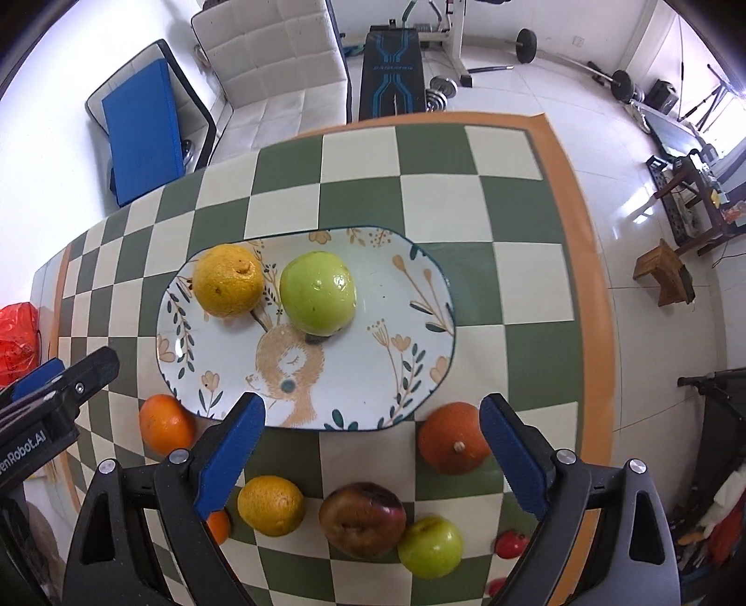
**Moving the large yellow citrus near column 230, row 281 only sideways to close the gap with the small green apple near column 431, row 546, does it go right or left?
Options: right | left**
right

**If I poke the right side of the darker orange near column 452, row 438, as seen in the image, does it move closer to the large yellow citrus near column 230, row 281?
Options: no | yes**
yes

**A gripper sweeps horizontally across the image from the right edge to the left edge. Which does it pass first, the small green apple near column 431, row 546 or the big green apple near column 318, row 292?
Options: the big green apple | the small green apple**
the small green apple

